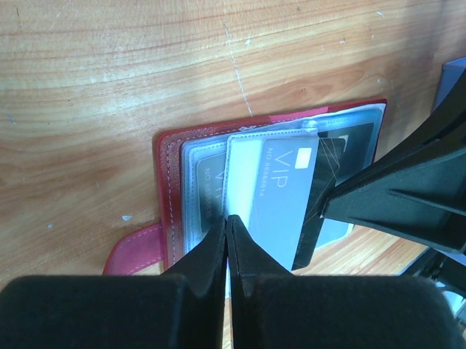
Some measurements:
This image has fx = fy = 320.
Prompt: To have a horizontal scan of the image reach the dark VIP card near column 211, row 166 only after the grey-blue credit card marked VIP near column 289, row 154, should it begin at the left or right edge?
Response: right

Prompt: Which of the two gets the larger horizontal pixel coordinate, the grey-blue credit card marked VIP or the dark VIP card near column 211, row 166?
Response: the grey-blue credit card marked VIP

